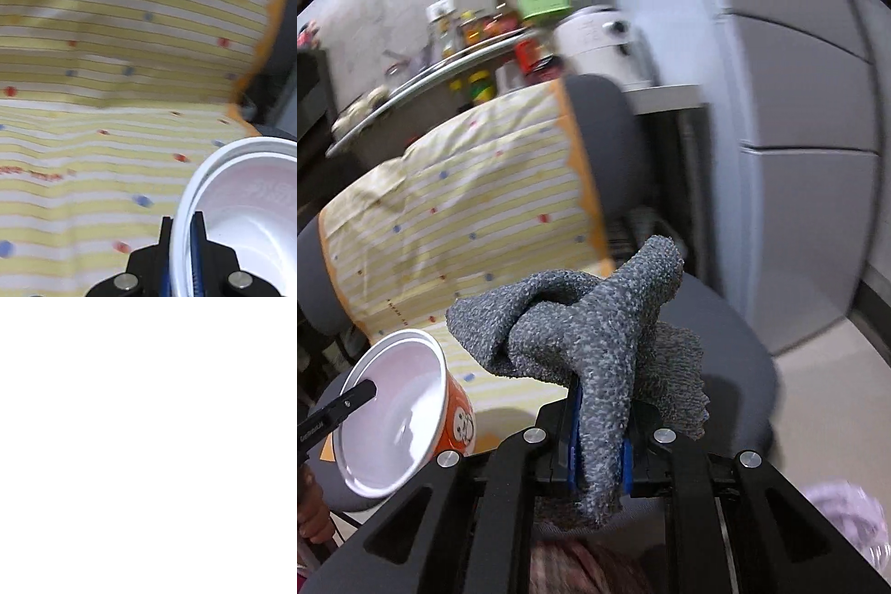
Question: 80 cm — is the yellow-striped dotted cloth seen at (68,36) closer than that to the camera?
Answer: Yes.

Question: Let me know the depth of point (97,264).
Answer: Along the camera's viewing axis, point (97,264) is 20.7 cm out.

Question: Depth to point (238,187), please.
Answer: The depth of point (238,187) is 15.4 cm.

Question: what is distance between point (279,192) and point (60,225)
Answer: As the crow flies, point (279,192) to point (60,225) is 17.1 cm.

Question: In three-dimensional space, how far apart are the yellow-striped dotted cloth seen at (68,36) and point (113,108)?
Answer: The segment joining the yellow-striped dotted cloth seen at (68,36) and point (113,108) has a length of 12.6 cm.

